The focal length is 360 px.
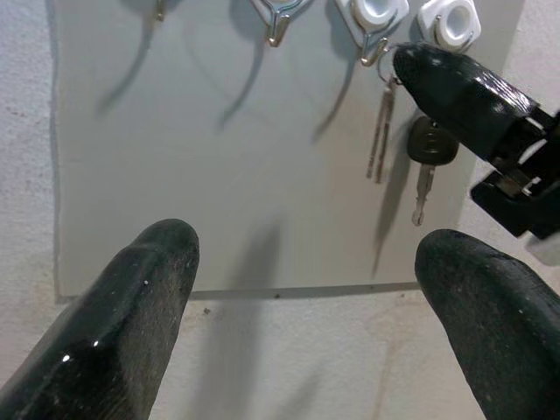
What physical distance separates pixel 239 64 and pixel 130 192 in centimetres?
9.6

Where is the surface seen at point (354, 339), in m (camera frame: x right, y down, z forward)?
(0.059, 0.110, 0.302)

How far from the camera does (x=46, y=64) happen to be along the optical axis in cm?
17.4

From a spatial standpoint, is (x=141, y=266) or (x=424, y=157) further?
(x=424, y=157)

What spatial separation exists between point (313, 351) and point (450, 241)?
0.228m

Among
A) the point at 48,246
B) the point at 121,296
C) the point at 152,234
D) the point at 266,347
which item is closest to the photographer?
the point at 121,296

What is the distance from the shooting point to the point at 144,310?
0.065 m

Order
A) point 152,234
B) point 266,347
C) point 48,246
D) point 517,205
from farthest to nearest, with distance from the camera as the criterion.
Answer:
point 266,347 > point 48,246 > point 517,205 > point 152,234

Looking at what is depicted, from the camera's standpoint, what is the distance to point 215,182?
0.218m

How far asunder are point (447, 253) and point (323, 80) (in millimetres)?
161

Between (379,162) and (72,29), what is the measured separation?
0.642 feet

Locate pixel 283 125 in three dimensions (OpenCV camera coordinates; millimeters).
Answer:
(-1, -52, 221)

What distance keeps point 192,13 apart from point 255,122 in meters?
0.066

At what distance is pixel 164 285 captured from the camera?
0.244 ft

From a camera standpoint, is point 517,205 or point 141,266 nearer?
point 141,266

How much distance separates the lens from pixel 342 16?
0.213m

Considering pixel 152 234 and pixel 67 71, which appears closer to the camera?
pixel 152 234

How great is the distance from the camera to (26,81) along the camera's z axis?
0.174 m

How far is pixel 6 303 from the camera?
0.202 meters

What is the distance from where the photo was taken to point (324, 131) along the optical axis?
231 mm

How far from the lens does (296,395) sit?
30.0 cm

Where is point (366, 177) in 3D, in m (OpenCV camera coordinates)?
(0.057, -0.023, 0.252)

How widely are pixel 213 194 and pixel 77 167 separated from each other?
7.6 centimetres
